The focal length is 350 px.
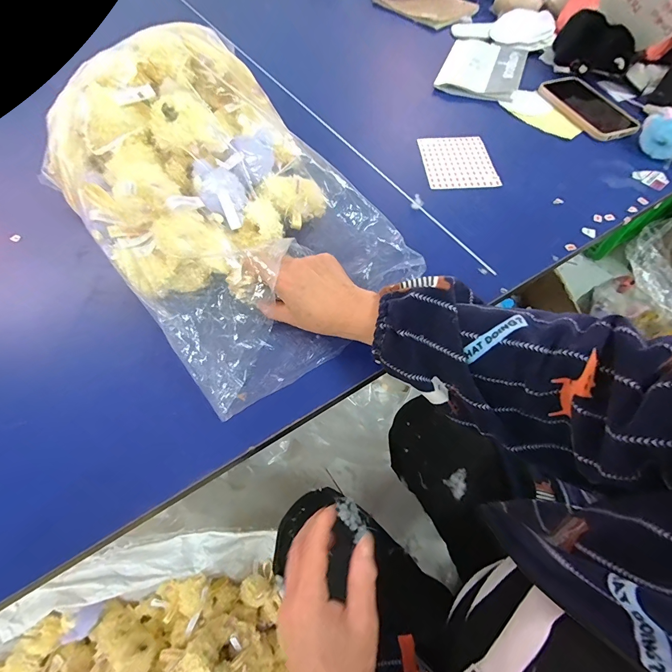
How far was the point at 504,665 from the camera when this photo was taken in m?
0.224

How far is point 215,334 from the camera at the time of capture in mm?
366

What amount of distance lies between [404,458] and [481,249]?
292mm

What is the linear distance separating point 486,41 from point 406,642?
985 mm

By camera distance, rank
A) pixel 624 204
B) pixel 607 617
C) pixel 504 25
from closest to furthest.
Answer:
pixel 607 617, pixel 624 204, pixel 504 25

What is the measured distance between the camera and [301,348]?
36.2cm

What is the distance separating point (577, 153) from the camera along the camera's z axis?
0.525 meters

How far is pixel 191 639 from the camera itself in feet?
1.853

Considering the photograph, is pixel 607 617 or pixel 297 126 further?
pixel 297 126

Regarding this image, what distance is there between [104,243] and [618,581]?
18.26 inches

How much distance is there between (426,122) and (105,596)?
2.908 ft

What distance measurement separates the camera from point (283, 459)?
728 millimetres

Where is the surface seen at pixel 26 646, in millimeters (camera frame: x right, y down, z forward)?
(-533, 534, 601)

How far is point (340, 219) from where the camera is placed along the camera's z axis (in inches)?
14.43

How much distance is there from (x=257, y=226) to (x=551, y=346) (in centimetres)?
29.9

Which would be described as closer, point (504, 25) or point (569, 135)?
point (569, 135)

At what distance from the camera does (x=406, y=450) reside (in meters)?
0.473

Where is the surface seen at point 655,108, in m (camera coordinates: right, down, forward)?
(0.512, -0.364, 0.560)

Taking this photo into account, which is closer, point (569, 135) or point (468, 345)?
point (468, 345)

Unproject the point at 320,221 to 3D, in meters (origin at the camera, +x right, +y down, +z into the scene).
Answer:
(-0.017, -0.123, 0.376)

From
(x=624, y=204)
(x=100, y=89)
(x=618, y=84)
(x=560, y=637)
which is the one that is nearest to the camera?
(x=560, y=637)

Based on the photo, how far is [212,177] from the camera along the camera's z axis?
0.343m

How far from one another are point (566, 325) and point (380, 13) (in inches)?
34.56
